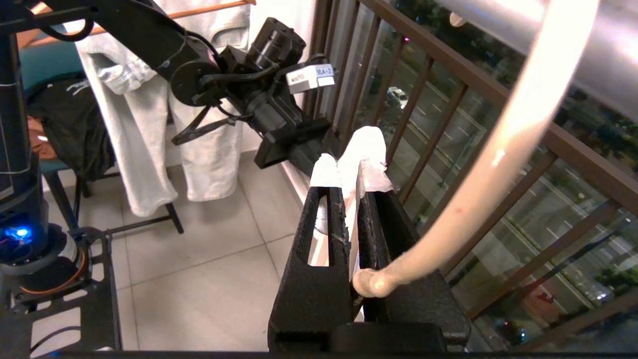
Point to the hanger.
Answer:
(478, 199)

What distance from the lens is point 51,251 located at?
16.15 inches

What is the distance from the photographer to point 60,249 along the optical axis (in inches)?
16.41
